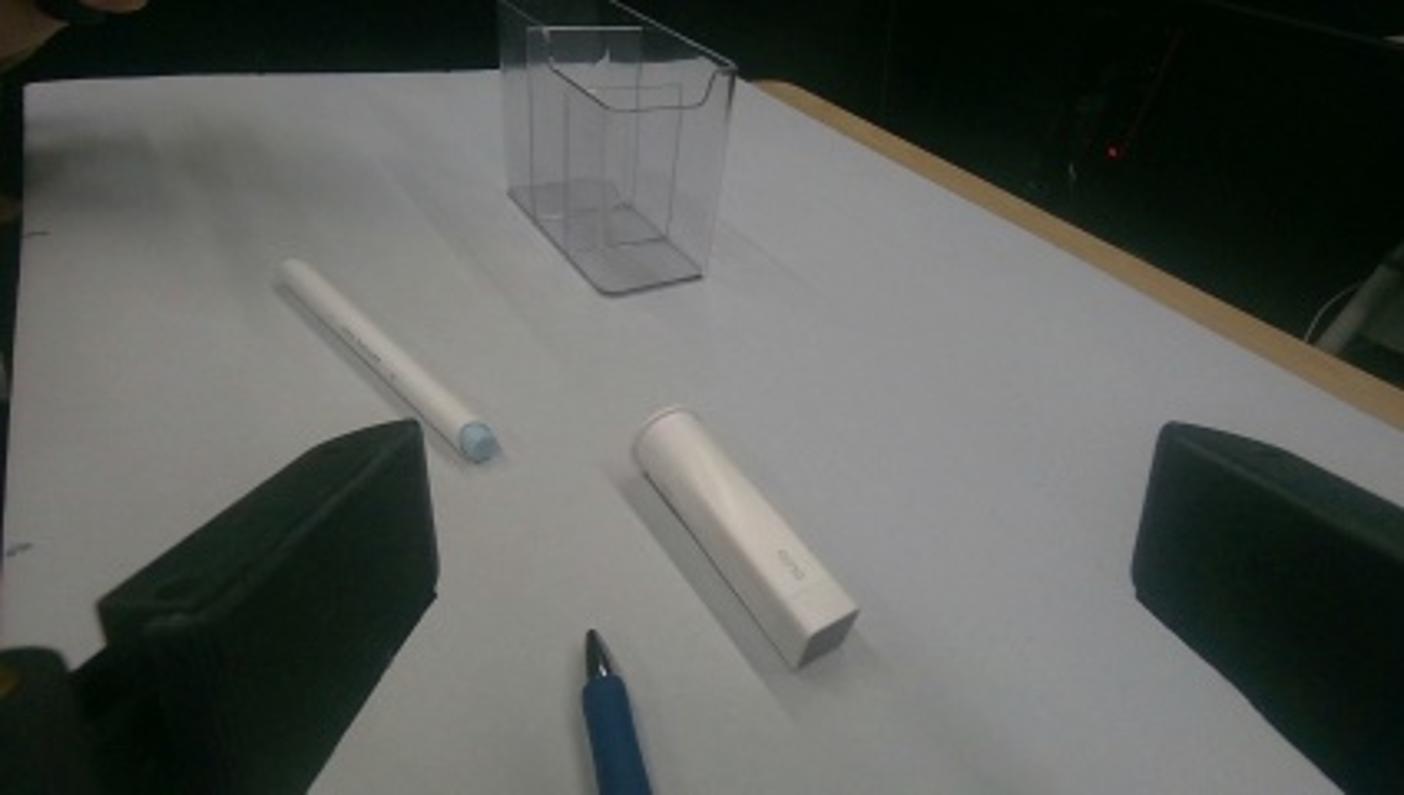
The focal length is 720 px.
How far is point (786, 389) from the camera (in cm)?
29.8
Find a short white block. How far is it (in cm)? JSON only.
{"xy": [746, 538], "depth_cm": 20.5}
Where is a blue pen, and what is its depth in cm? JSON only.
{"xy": [614, 730], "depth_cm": 16.8}
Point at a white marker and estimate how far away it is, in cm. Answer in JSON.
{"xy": [385, 356], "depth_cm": 26.4}
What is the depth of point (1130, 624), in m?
0.225
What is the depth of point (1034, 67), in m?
1.538
